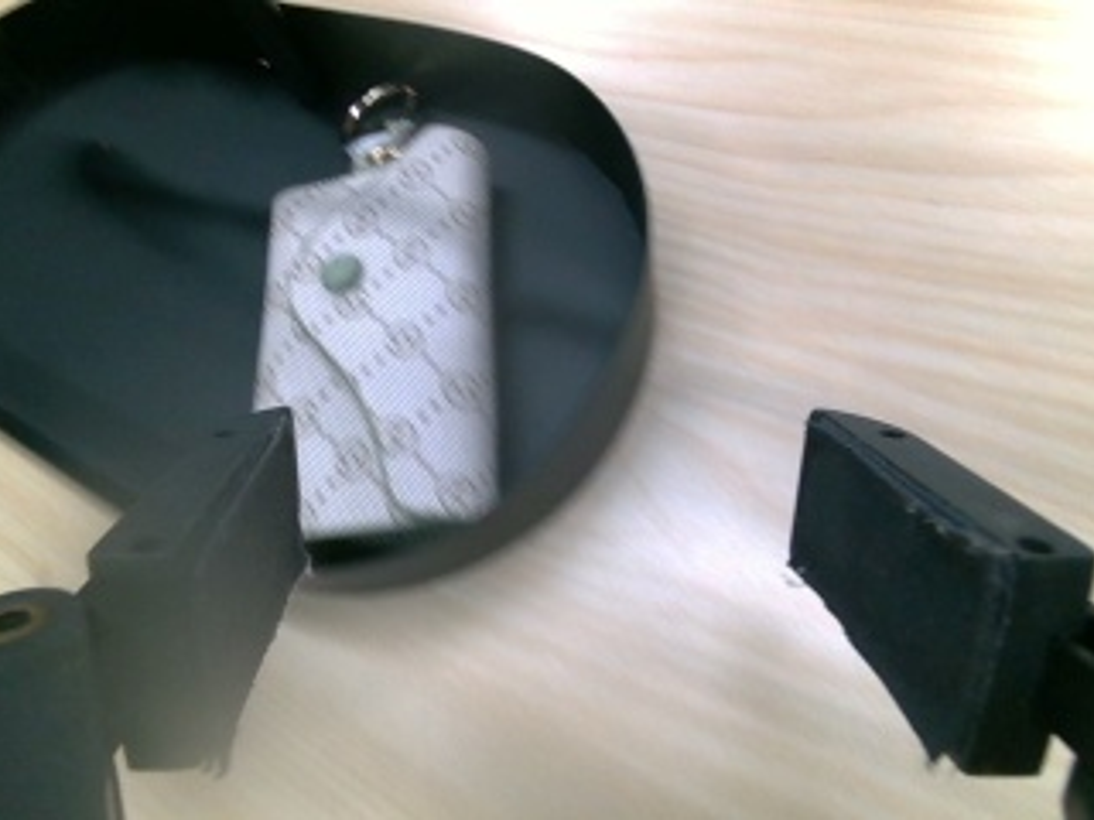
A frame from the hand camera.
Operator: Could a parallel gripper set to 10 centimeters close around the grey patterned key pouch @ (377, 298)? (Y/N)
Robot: Y
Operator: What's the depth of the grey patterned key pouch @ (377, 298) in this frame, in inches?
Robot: approximately 7.0 inches
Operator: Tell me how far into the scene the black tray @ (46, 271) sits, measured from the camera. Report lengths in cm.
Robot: approximately 25.7 centimeters
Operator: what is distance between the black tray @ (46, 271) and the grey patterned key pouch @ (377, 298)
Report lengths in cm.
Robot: approximately 15.1 centimeters
